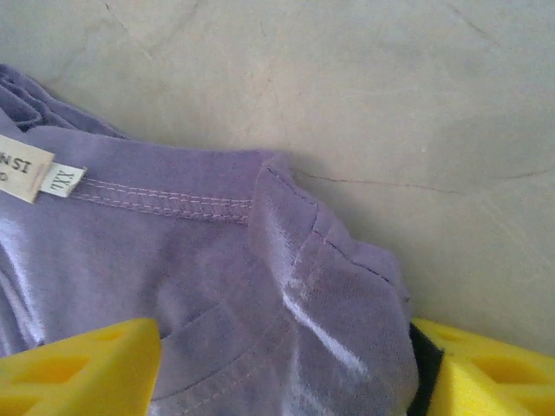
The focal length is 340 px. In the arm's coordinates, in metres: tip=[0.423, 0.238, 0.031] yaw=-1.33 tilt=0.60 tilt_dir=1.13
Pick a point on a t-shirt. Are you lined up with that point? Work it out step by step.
T-shirt: pixel (260, 285)
Spot straight below the gripper: (278, 337)
Error right in the picture ≈ -0.003 m
Error up in the picture ≈ 0.015 m
Picture right, in the arm's axes = (cos(yaw), sin(yaw)) = (cos(-1.33), sin(-1.33)) = (0.238, -0.971)
Picture up, in the arm's axes = (-sin(yaw), cos(yaw)) = (0.971, 0.238)
Move = error right × picture right + error up × picture up = -0.003 × (0.238, -0.971) + 0.015 × (0.971, 0.238) = (0.014, 0.006) m
Goal = tip + move = (0.423, 0.238) + (0.014, 0.006) = (0.437, 0.244) m
Length of the move = √(0.014² + 0.006²) = 0.015 m
Lined up (within 0.02 m)? 0.015 < 0.02, so yes
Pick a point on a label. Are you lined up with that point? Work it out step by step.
Label: pixel (22, 166)
Spot straight below the gripper: (278, 337)
Error right in the picture ≈ -0.091 m
Error up in the picture ≈ 0.048 m
Picture right, in the arm's axes = (cos(yaw), sin(yaw)) = (cos(-1.33), sin(-1.33)) = (0.238, -0.971)
Picture up, in the arm's axes = (-sin(yaw), cos(yaw)) = (0.971, 0.238)
Move = error right × picture right + error up × picture up = -0.091 × (0.238, -0.971) + 0.048 × (0.971, 0.238) = (0.025, 0.100) m
Goal = tip + move = (0.423, 0.238) + (0.025, 0.100) = (0.448, 0.338) m
Length of the move = √(0.025² + 0.100²) = 0.103 m
Lined up (within 0.02 m)? 0.103 ≥ 0.02, so no
